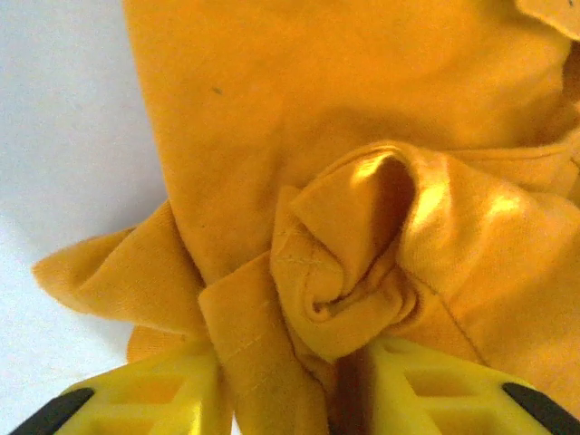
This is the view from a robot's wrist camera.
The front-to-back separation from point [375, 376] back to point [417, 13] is 21 mm.
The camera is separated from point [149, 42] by 89 mm.
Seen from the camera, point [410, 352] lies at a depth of 77 mm.
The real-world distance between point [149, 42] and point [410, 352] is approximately 97 mm.
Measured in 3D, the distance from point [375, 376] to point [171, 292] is 49 mm.
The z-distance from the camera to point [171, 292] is 84 mm.
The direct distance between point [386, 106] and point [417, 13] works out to 26 mm.
